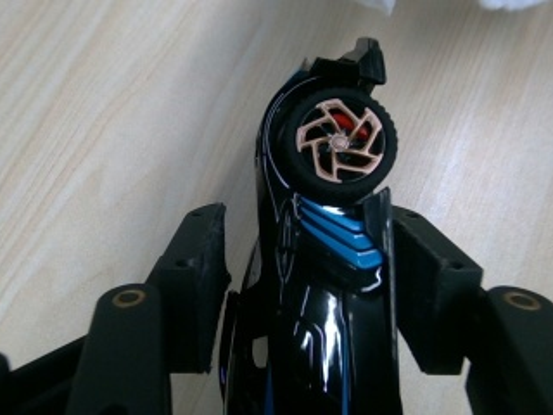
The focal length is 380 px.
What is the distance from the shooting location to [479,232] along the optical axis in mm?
133

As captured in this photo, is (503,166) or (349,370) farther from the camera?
(503,166)

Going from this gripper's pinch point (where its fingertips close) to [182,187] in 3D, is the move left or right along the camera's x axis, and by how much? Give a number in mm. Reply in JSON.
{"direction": "left", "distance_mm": 42}

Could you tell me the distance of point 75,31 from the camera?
15.0 centimetres

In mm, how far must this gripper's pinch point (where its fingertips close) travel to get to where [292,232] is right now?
34

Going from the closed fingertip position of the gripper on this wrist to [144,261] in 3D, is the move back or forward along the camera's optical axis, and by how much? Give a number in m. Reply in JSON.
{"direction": "forward", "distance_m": 0.018}

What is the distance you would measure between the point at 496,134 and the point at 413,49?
4.5 centimetres

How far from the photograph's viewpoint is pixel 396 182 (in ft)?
0.450

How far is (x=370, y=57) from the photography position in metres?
0.086

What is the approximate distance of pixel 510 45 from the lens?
14.8 centimetres

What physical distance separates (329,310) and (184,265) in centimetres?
3.0

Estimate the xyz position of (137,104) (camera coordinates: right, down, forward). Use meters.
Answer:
(-0.054, -0.040, 0.144)

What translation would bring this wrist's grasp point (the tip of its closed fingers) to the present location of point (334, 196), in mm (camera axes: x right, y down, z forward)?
(5, -10, -34)

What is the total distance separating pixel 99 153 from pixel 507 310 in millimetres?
136

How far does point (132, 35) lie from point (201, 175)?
6.6 centimetres

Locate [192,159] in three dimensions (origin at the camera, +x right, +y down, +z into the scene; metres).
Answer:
(-0.031, -0.018, 0.139)

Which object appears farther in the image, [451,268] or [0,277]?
[0,277]

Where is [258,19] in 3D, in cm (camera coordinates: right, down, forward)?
(-0.7, -7.6, 15.0)

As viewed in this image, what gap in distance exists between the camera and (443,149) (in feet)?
0.458

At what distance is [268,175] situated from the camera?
3.32 inches

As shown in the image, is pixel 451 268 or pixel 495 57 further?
pixel 495 57

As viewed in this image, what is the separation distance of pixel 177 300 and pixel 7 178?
0.111 m

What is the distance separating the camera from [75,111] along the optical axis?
14.4 centimetres

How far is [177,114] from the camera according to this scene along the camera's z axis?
0.469ft
